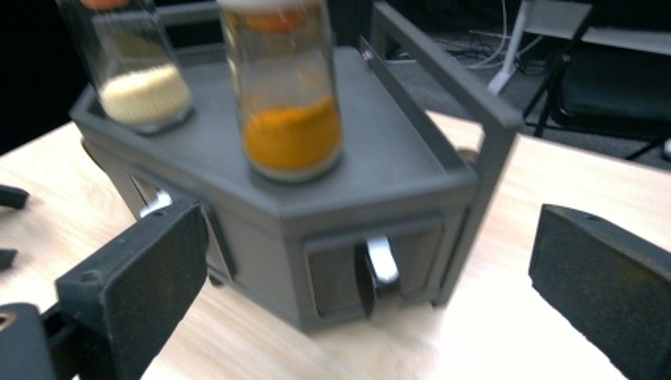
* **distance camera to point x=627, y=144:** 158 cm
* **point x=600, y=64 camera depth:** 117 cm
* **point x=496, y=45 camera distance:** 239 cm
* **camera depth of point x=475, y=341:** 25 cm
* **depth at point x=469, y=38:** 251 cm
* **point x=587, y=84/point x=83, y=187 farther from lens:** point x=587, y=84
